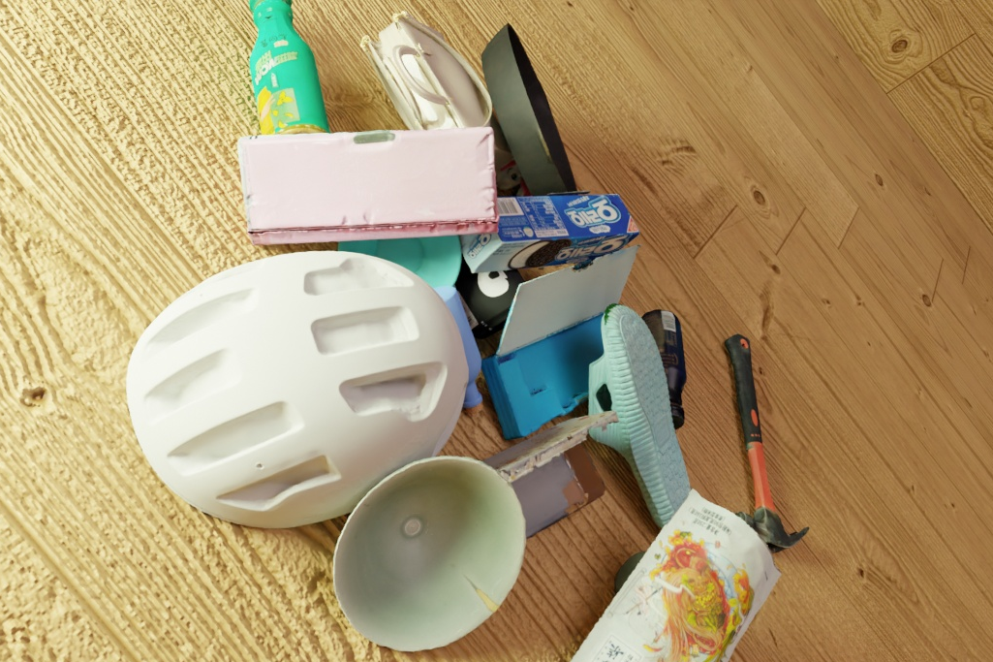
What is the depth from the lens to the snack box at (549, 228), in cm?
94.0
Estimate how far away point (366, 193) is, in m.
0.761
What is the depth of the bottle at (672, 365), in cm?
110.9
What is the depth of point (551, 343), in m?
0.951
